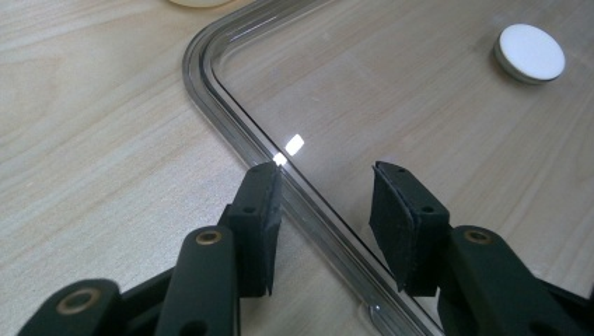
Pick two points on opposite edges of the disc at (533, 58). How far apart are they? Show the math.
Physical size: about 3.9 cm
Opposite edges: (504, 29), (553, 78)
Size in the image = sqrt((553 - 504)^2 + (78 - 29)^2) = 69 px
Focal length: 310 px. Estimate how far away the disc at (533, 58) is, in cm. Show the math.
Distance from the camera = focal length * physical size / size in the image = 310 * 3.9 / 69 = 17.5 cm
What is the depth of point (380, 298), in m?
0.094
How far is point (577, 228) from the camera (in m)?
0.136
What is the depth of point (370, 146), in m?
0.124
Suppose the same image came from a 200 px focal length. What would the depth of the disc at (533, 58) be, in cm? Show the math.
Distance from the camera = focal length * physical size / size in the image = 200 * 3.9 / 69 = 11.3 cm
